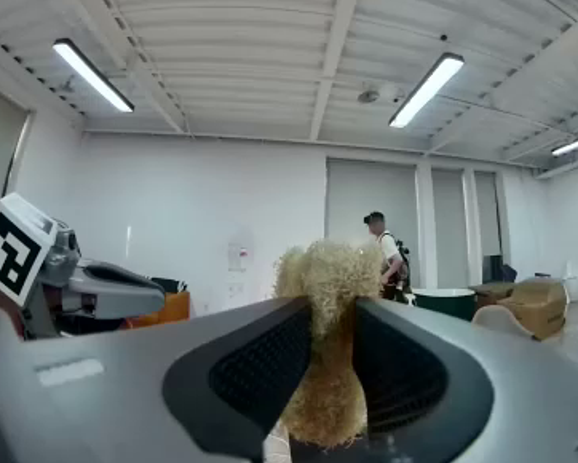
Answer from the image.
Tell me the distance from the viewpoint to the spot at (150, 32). About 5.0ft from the camera.
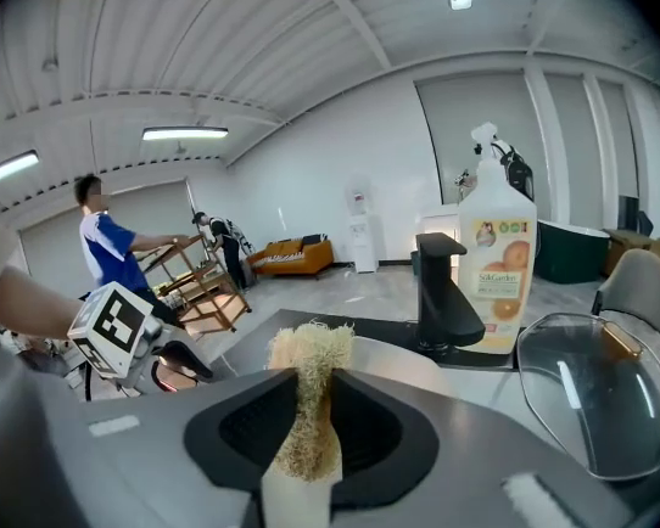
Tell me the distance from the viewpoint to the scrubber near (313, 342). About 0.3ft from the camera.
